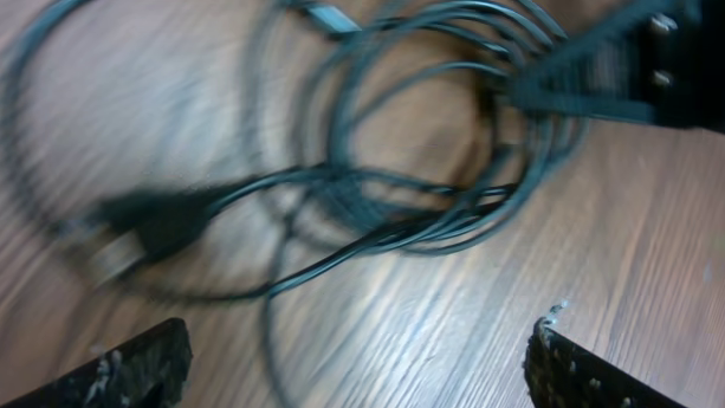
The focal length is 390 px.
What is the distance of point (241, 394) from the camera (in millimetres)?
171

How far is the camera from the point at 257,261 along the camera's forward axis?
173 millimetres

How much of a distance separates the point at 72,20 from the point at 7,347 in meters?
0.125

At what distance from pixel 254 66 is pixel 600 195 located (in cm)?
23.2

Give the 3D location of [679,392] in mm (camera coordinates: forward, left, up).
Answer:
(293, -246, -146)

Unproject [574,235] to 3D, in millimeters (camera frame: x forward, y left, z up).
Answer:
(248, -138, -21)

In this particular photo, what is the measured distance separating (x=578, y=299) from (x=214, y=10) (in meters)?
0.267

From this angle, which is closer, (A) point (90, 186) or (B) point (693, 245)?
(A) point (90, 186)

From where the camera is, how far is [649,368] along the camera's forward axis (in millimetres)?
280

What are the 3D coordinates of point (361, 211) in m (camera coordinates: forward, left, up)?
(0.192, 0.001, -0.004)

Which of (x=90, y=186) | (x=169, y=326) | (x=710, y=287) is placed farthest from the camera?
(x=710, y=287)

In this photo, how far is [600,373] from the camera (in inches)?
2.68

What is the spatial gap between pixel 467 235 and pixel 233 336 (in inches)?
5.19

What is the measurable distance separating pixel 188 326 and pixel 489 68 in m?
0.203

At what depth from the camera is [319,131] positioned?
0.183 m

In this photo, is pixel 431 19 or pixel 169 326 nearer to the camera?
pixel 169 326

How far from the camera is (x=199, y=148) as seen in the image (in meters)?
0.164

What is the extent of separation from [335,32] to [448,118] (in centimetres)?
7.5

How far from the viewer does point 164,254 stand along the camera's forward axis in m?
0.159

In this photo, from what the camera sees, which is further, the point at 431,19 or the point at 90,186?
the point at 431,19

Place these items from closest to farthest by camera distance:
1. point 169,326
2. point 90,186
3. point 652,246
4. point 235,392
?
point 169,326, point 90,186, point 235,392, point 652,246

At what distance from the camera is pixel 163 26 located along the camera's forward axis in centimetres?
15.8

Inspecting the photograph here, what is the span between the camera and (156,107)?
0.157 metres
